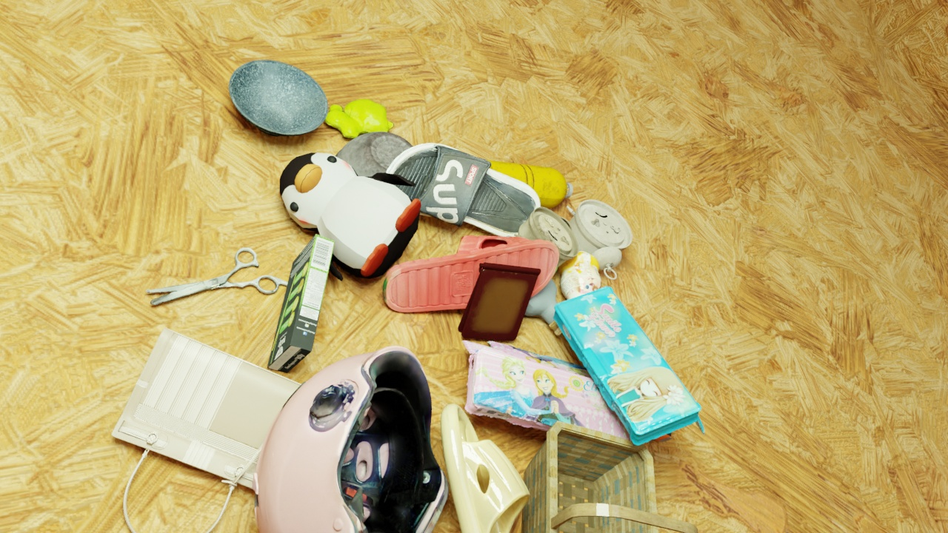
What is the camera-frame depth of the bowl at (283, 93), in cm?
96.8
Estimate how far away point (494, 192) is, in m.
0.95
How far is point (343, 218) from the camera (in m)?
0.84
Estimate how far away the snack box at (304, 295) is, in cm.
81.1
